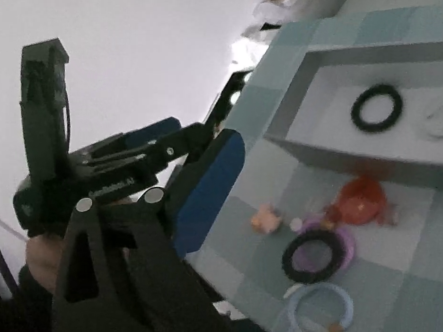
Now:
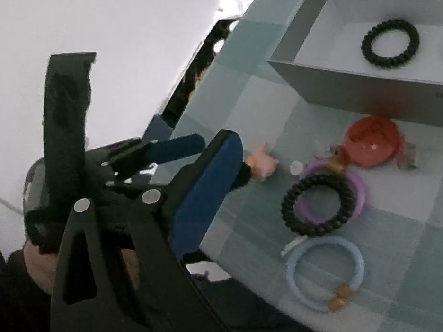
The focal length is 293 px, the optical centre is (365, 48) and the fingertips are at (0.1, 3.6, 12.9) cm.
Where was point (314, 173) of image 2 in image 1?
[310, 229]
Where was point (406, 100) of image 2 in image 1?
[388, 166]
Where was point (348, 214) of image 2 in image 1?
[338, 264]
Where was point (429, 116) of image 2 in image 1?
[409, 179]
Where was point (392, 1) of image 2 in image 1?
[377, 68]
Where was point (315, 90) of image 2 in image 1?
[310, 156]
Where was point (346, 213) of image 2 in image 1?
[337, 263]
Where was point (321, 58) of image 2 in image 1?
[313, 127]
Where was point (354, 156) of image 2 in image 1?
[344, 214]
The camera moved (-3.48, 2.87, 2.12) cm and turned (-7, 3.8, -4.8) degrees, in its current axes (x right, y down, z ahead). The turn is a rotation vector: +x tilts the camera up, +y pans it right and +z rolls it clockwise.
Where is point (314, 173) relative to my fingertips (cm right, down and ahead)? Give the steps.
In image 1: (310, 229)
Lens distortion: too large to triangulate
Depth by eye ~ 19.9 cm
Right of the camera ~ -3.8 cm
Down from the camera ~ 9.3 cm
From the fingertips = (right, down, depth) - fingertips = (-3.8, 9.3, 19.9) - (0.1, 3.6, 12.9) = (-3.9, 5.7, 7.0) cm
Would closing now pinch that exact spot? no
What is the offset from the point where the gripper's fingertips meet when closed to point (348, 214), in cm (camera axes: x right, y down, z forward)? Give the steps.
In image 1: (338, 264)
Lens distortion: too large to triangulate
Depth by eye ~ 16.7 cm
Right of the camera ~ -1.1 cm
Down from the camera ~ 10.7 cm
From the fingertips = (right, down, depth) - fingertips = (-1.1, 10.7, 16.7) - (0.1, 3.6, 12.9) = (-1.2, 7.1, 3.8) cm
Would closing now pinch that exact spot? no
